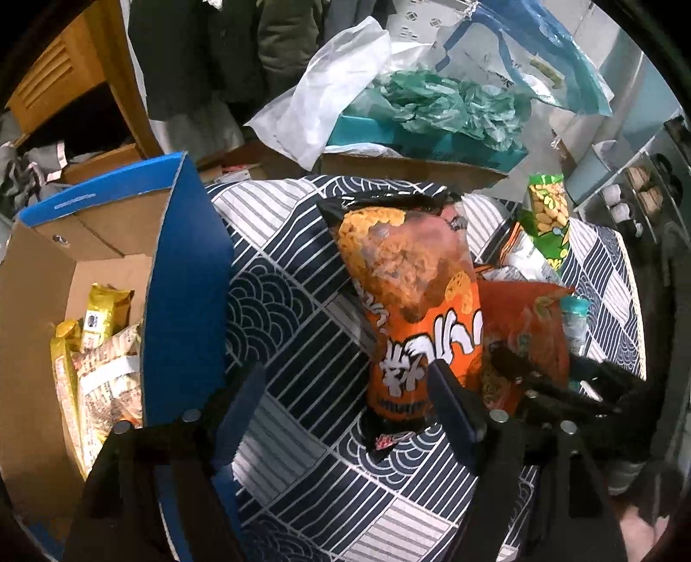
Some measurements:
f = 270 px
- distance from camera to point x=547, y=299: 152 mm
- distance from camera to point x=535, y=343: 155 mm
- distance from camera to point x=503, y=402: 163 mm
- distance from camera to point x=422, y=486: 166 mm
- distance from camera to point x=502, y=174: 379 mm
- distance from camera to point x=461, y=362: 152 mm
